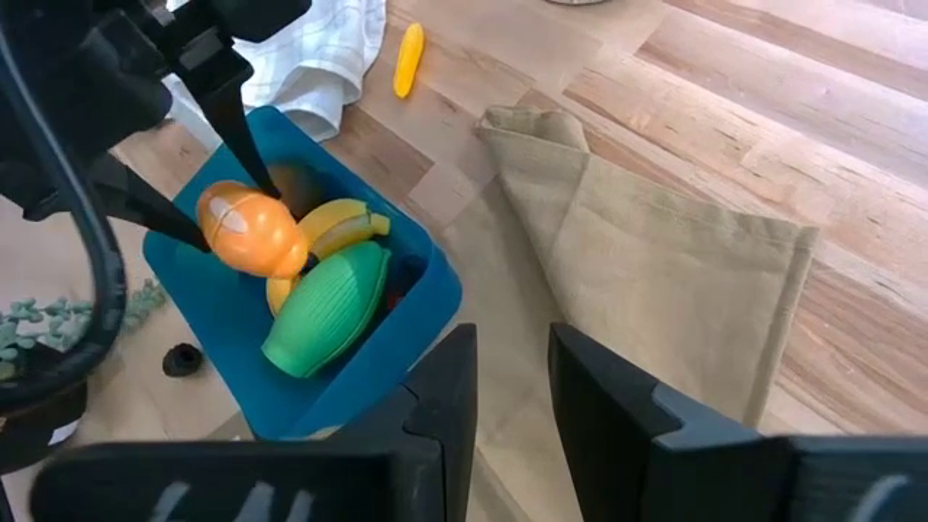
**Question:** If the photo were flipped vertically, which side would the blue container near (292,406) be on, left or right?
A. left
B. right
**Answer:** A. left

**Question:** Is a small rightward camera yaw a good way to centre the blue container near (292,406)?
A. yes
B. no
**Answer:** B. no

